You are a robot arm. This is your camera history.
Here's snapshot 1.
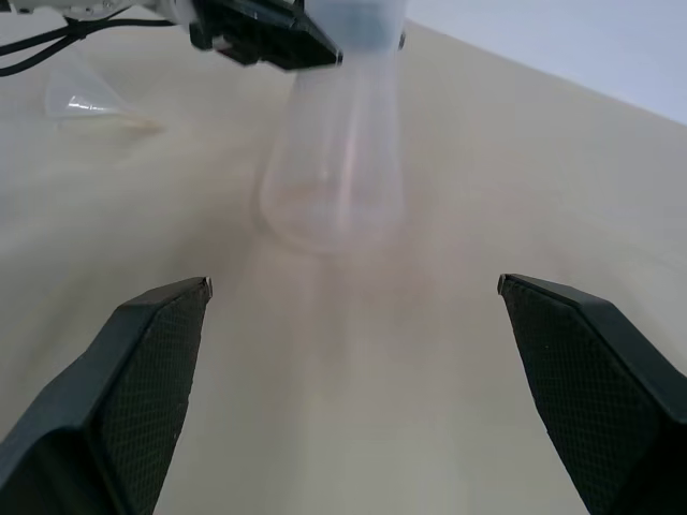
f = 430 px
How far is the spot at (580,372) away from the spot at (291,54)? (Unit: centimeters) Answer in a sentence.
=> The distance of the spot at (580,372) from the spot at (291,54) is about 17.3 centimetres.
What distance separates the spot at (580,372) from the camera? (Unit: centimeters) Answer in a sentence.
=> The estimated depth of the spot at (580,372) from the camera is 7.0 centimetres.
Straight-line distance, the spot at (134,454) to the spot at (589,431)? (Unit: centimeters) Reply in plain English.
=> Straight-line distance, the spot at (134,454) to the spot at (589,431): 7.2 centimetres.
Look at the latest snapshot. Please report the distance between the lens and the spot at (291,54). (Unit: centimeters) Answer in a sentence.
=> The distance between the camera and the spot at (291,54) comes out to 18.8 centimetres.
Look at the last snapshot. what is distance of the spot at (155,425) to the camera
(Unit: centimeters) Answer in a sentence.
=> Along the camera's viewing axis, the spot at (155,425) is 6.7 centimetres out.
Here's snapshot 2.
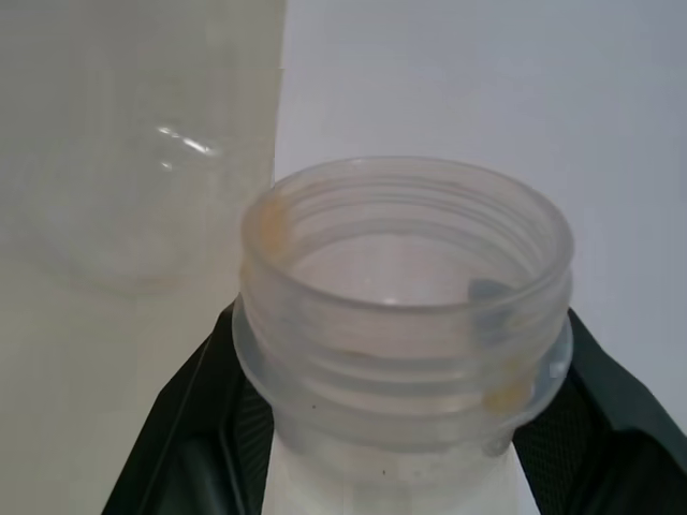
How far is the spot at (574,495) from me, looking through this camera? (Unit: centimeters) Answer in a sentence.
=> The spot at (574,495) appears at a camera distance of 6.6 centimetres.
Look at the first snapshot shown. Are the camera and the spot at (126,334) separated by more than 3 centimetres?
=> yes
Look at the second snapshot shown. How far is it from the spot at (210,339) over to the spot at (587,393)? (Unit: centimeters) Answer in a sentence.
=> In the real scene, the spot at (210,339) and the spot at (587,393) are separated by 5.8 centimetres, point to point.
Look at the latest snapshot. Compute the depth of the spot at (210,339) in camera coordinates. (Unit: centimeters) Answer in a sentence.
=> The depth of the spot at (210,339) is 6.7 centimetres.
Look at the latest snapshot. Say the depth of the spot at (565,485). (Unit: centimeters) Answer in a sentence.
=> Seen from the camera, the spot at (565,485) lies at a depth of 6.6 centimetres.
